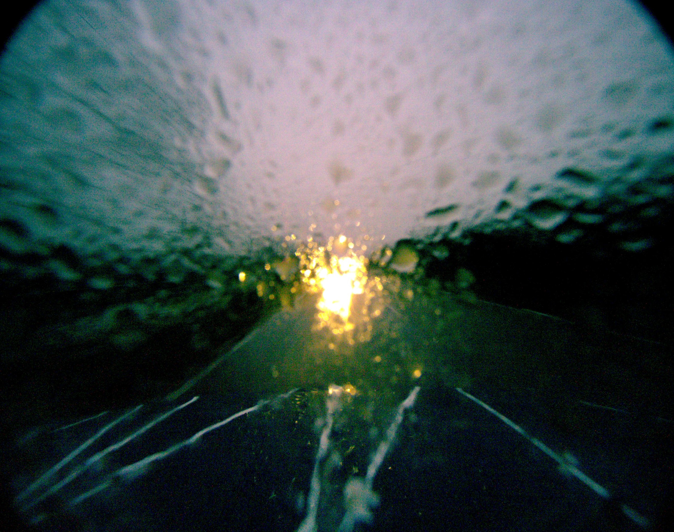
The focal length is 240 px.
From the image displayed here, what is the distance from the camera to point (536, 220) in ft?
44.1

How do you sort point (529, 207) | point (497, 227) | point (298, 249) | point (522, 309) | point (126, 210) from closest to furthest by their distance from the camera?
point (522, 309) < point (126, 210) < point (529, 207) < point (497, 227) < point (298, 249)

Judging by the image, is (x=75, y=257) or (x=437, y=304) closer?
(x=437, y=304)

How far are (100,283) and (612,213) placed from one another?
110ft

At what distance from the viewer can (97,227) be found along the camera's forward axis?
912 cm

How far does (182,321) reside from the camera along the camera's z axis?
53.4ft

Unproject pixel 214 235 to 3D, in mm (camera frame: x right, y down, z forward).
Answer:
(-7579, -2003, 14523)

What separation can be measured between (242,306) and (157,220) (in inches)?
275

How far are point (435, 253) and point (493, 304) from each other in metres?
18.3

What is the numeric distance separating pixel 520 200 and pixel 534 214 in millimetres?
1242

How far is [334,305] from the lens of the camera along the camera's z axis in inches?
412

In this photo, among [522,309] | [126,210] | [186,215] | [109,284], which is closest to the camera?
[522,309]

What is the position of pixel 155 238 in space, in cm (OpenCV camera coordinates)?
(-1010, -167, 1308)

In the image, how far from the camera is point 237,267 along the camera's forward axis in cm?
1778

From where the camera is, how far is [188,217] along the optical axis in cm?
1462

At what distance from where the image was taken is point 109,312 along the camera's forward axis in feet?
64.9

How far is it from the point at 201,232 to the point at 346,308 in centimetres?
1005

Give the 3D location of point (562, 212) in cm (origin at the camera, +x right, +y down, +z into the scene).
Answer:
(1137, -287, 1200)

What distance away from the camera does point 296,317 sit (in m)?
7.88

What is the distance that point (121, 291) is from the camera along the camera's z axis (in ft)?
75.4

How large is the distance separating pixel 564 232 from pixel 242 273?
19.6 metres

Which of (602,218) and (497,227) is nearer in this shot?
(602,218)

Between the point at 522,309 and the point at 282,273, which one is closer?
the point at 522,309
